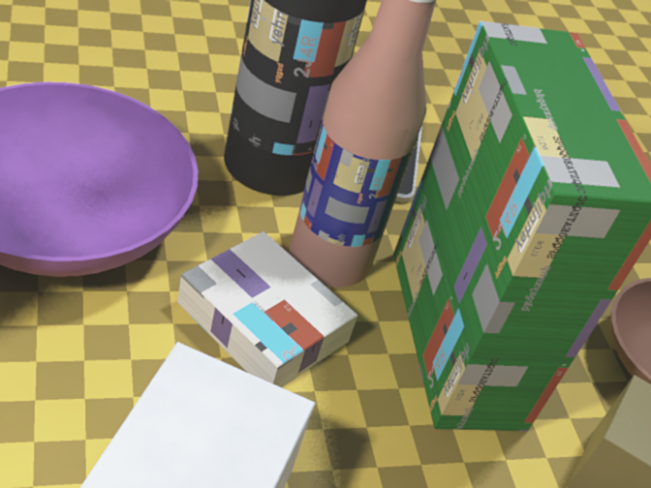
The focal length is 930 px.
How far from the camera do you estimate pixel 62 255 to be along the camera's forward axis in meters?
0.602

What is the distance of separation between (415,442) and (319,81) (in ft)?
0.805

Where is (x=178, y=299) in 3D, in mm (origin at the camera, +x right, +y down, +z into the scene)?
(-94, 36, 596)

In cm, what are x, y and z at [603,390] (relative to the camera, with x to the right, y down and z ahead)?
(18.5, 9.8, 62.4)

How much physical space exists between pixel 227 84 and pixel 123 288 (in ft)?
0.814

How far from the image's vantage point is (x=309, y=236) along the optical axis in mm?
619

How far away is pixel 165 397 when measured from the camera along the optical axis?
1.523ft

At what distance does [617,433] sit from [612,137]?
0.167 m

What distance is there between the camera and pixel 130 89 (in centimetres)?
74.7

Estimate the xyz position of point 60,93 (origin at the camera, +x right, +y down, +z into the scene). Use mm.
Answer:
(-188, -107, 656)

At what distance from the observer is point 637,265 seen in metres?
0.724

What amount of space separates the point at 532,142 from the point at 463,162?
9.0 cm

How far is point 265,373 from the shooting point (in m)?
0.556

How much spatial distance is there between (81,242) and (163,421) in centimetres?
20.0

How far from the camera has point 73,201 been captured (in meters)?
0.638

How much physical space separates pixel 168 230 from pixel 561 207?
0.813 ft

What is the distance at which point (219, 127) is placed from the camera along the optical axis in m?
0.737

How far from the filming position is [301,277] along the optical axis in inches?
23.58
